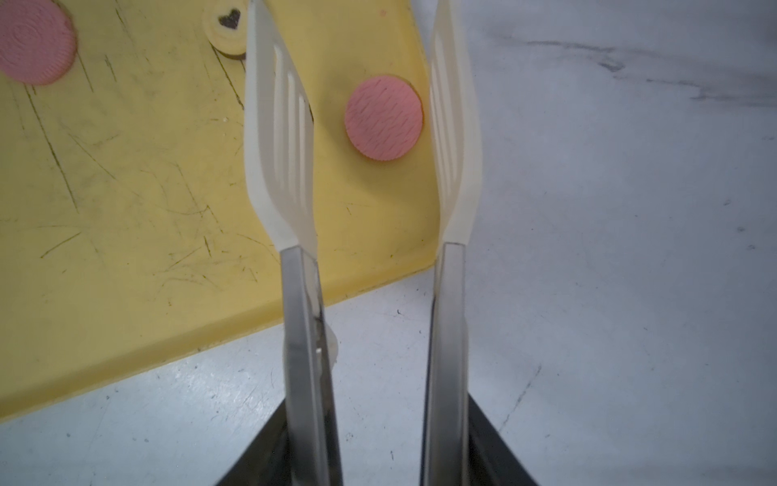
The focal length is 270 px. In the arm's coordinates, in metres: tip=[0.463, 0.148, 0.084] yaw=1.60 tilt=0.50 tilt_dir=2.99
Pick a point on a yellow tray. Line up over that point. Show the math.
Yellow tray: at (141, 270)
Spot straight below the gripper: (368, 340)
Error right in the picture ≈ -0.122 m
Error up in the picture ≈ 0.038 m
Picture right, in the arm's axes = (cos(yaw), sin(yaw)) = (cos(1.60), sin(1.60)) = (-0.029, 1.000)
Picture up, in the arm's axes = (-sin(yaw), cos(yaw)) = (-1.000, -0.029)
Move = error right × picture right + error up × picture up = -0.122 × (-0.029, 1.000) + 0.038 × (-1.000, -0.029) = (-0.034, -0.123) m
Target = tip + move = (0.463, 0.148) + (-0.034, -0.123) = (0.429, 0.025) m
Length of the move = √((-0.034)² + (-0.123)²) = 0.128 m
Lined up before the move (within 0.02 m)? 0.128 ≥ 0.02, so no
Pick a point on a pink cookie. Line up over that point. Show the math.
Pink cookie: at (384, 114)
Spot straight below the gripper: (368, 340)
Error right in the picture ≈ 0.006 m
Error up in the picture ≈ 0.118 m
Picture right, in the arm's axes = (cos(yaw), sin(yaw)) = (cos(1.60), sin(1.60)) = (-0.029, 1.000)
Picture up, in the arm's axes = (-sin(yaw), cos(yaw)) = (-1.000, -0.029)
Move = error right × picture right + error up × picture up = 0.006 × (-0.029, 1.000) + 0.118 × (-1.000, -0.029) = (-0.118, 0.003) m
Target = tip + move = (0.463, 0.148) + (-0.118, 0.003) = (0.345, 0.151) m
Length of the move = √((-0.118)² + 0.003²) = 0.118 m
Lined up before the move (within 0.02 m)? 0.118 ≥ 0.02, so no
